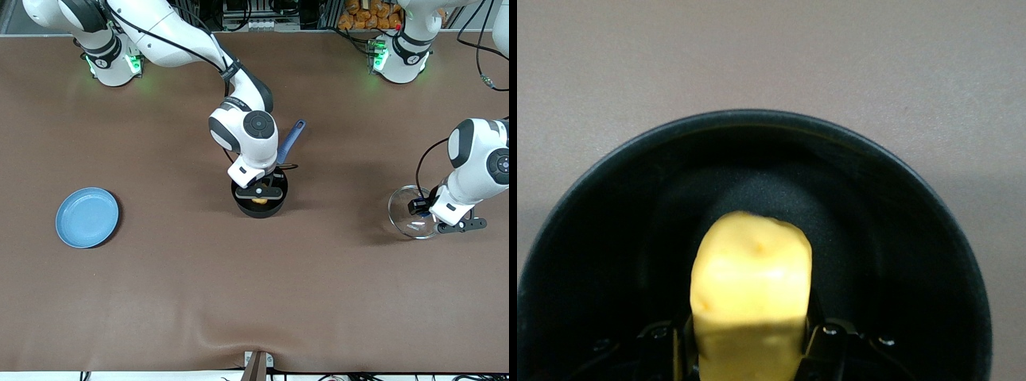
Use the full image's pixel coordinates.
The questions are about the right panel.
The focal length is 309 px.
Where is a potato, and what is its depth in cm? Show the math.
Position in the image: (749, 294)
Opposite edges: (690, 295), (808, 295)
Span in pixels = 808 - 690 = 118 px
Actual span: about 5.0 cm
Distance = focal length * actual span / span in pixels = 309 * 5.0 / 118 = 13.1 cm
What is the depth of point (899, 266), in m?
0.17
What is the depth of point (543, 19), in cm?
19.0
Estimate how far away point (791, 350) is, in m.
0.13
